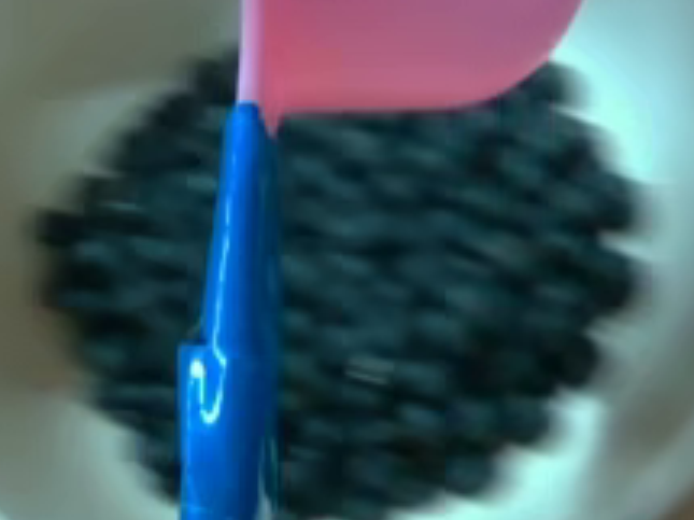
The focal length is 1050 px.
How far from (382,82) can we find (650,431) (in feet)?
0.295

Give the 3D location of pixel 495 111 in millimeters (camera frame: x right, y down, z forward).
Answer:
(32, -33, 237)

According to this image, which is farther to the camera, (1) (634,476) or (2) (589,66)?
(2) (589,66)

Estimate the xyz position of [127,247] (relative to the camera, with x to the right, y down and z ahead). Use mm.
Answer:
(-50, -3, 233)

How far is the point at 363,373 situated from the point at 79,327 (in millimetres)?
67

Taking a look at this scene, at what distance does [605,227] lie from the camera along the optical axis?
22.5cm

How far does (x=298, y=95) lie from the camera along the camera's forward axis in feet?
0.376

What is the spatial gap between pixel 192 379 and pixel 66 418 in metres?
0.145

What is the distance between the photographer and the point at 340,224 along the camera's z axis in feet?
0.736

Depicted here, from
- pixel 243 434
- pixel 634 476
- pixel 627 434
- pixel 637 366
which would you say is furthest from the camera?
pixel 637 366

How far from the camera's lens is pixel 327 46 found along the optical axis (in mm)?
111

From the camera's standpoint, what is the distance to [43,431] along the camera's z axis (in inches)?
8.26

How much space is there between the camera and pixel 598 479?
7.07 inches

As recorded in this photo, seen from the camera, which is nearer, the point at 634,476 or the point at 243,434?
the point at 243,434

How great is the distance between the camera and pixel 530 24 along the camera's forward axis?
0.114 meters

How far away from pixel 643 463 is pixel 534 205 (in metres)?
0.077

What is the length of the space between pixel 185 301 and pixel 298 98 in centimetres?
11.7

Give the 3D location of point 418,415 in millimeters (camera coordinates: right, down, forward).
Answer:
(14, 31, 213)

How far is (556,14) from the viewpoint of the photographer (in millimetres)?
114

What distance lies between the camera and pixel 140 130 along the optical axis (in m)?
0.251

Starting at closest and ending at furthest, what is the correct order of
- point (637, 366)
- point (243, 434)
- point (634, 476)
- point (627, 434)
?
1. point (243, 434)
2. point (634, 476)
3. point (627, 434)
4. point (637, 366)

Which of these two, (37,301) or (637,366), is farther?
(37,301)

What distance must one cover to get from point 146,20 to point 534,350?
0.117m
